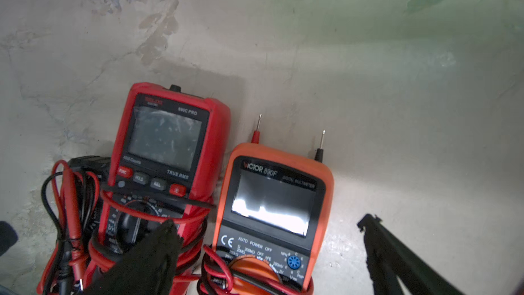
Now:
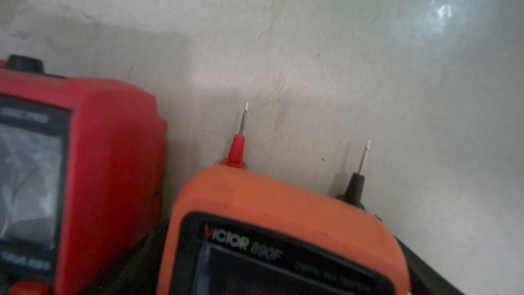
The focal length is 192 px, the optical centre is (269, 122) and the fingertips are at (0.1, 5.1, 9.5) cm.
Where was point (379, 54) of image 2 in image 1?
[347, 95]
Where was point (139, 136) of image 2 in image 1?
[224, 126]
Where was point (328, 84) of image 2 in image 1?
[320, 109]
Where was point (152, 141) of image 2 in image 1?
[226, 129]
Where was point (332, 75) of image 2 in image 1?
[322, 104]
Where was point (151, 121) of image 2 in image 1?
[228, 119]
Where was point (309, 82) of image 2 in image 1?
[309, 107]
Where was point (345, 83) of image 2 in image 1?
[329, 109]
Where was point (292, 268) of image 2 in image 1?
[281, 179]
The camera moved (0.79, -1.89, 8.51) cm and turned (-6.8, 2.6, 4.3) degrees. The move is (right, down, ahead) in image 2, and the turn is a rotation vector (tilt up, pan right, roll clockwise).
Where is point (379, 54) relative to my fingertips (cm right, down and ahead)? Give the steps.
In image 1: (347, 95)
Lens distortion: small
With the camera's turn undone = (347, 95) rotated by (6.8, -2.6, -4.3) degrees = (336, 66)
Shift in x = 336 - 379 = -43 px
Pixels from centre = 336 - 269 = 67 px
Depth = (focal length · move right - pixels from centre · move ahead) / shift = (192 · 0.79 - 67 · 8.51) / (-43) = (151.68 - 570.17) / (-43) = -418.49 / (-43) = 9.7 cm
Right of the camera ≈ 5.6 cm
Down from the camera ≈ -3.2 cm
From the fingertips = (right, down, depth) - fingertips = (5.6, -3.2, 9.7) - (0.1, 5.1, 9.5) = (5.5, -8.3, 0.2) cm
Would the fingertips close on that exact spot? no
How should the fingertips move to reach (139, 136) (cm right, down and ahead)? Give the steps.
In image 1: (224, 126)
Lens distortion: small
With the camera's turn undone = (224, 126) rotated by (6.8, -2.6, -4.3) degrees = (214, 107)
Shift in x = 214 - 139 = 75 px
Pixels from centre = 214 - 269 = -55 px
Depth = (focal length · move right - pixels from centre · move ahead) / shift = (192 · 0.79 - (-55) · 8.51) / 75 = (151.68 - (-468.05)) / 75 = 619.73 / 75 = 8.3 cm
Right of the camera = (x - centre x) · depth / focal length = (139 - 269) · 8.3 / 192 = -5.6 cm
Down from the camera = (y - centre y) · depth / focal length = (136 - 122) · 8.3 / 192 = 0.6 cm
From the fingertips = (right, down, depth) - fingertips = (-5.6, 0.6, 8.3) - (0.1, 5.1, 9.5) = (-5.7, -4.5, -1.2) cm
Would the fingertips close on that exact spot? no
